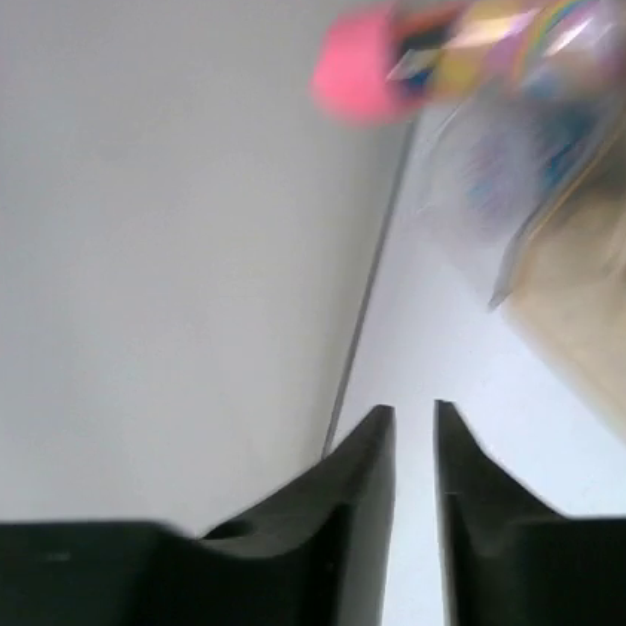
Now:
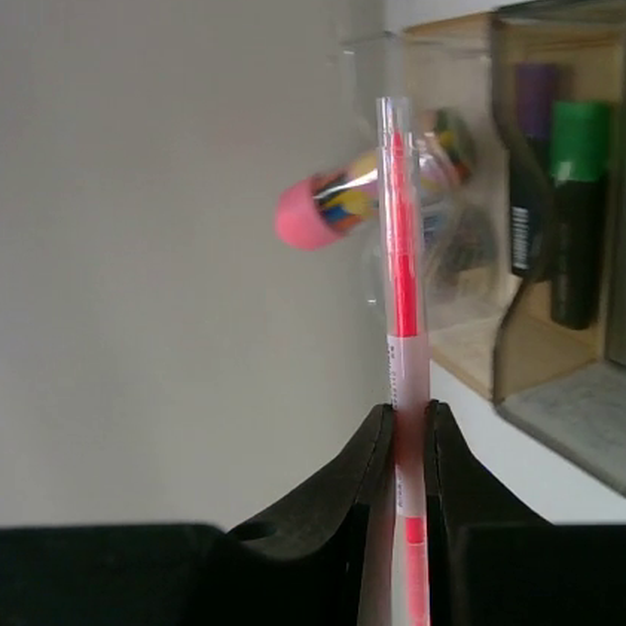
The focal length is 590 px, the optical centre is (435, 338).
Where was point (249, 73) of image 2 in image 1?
out of view
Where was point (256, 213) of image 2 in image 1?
[252, 21]
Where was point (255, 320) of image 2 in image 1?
[227, 171]
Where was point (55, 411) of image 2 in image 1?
out of view
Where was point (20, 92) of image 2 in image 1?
out of view
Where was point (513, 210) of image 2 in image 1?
out of view
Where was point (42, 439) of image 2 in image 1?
out of view
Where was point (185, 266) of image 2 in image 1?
[138, 84]
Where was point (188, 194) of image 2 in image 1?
out of view
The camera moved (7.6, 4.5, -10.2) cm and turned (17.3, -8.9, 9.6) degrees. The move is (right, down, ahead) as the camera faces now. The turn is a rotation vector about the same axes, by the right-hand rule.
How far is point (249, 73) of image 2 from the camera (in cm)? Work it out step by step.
Same point in image 1: out of view, so can't triangulate
Depth ≈ 40.4 cm
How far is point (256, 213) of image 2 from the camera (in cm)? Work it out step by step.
Same point in image 1: (252, 21)
Lens distortion: small
Without the rotation = (252, 21) rotated by (-17.3, 8.9, -9.6) degrees = (332, 253)
Parallax in x = 332 - 256 = 76 px
Pixels from centre = 332 - 435 = -103 px
Depth = (focal length · move right - pixels from centre · move ahead) / parallax = (590 · 7.6 - (-103) · (-10.2)) / 76 = (4484 - 1050.6) / 76 = 3433.4 / 76 = 45.2 cm
